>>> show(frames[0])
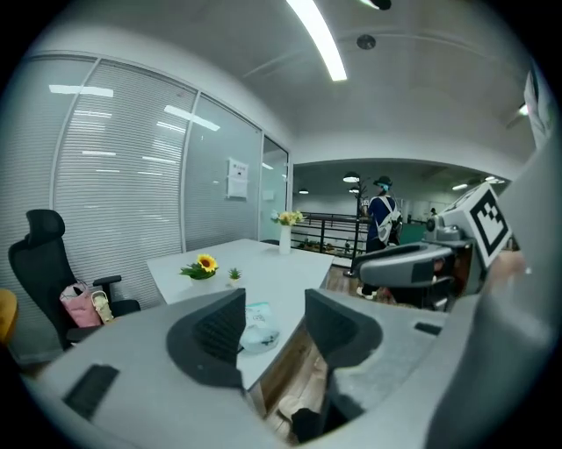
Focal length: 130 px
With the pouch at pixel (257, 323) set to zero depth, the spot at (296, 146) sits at 249 cm.
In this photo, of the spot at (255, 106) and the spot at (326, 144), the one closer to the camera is the spot at (255, 106).
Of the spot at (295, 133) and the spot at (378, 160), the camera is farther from the spot at (295, 133).
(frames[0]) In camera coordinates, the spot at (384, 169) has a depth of 301 cm.
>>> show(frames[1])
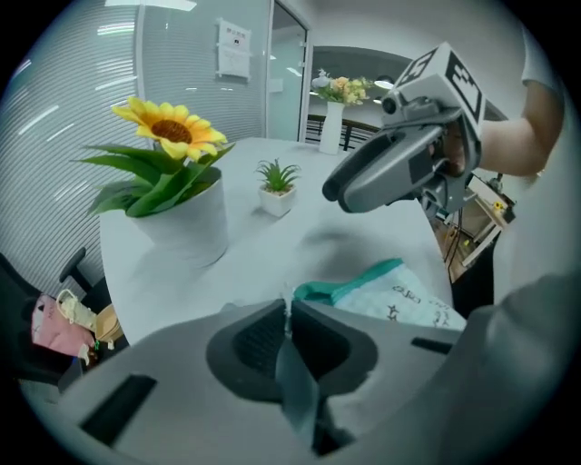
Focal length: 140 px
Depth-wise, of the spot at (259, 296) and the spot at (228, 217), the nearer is the spot at (259, 296).
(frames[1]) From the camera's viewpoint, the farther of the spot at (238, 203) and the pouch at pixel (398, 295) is the spot at (238, 203).
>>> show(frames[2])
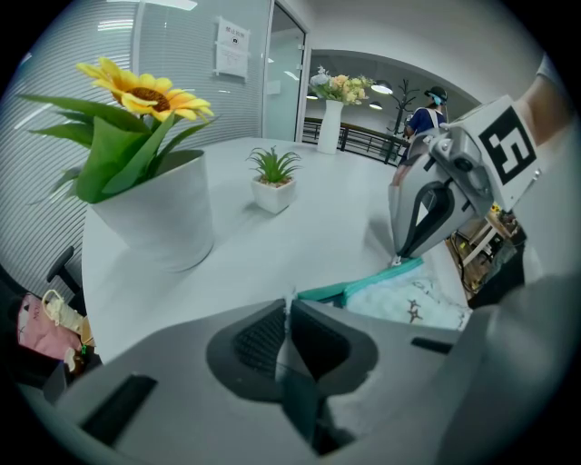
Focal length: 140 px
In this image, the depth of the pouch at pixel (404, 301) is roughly 10 cm.
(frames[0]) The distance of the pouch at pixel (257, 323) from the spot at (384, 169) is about 442 cm.
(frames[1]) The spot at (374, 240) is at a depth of 20 cm.
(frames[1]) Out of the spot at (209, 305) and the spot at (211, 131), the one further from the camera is the spot at (209, 305).
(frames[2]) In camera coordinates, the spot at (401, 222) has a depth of 13 cm.
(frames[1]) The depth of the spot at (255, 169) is 39 cm.
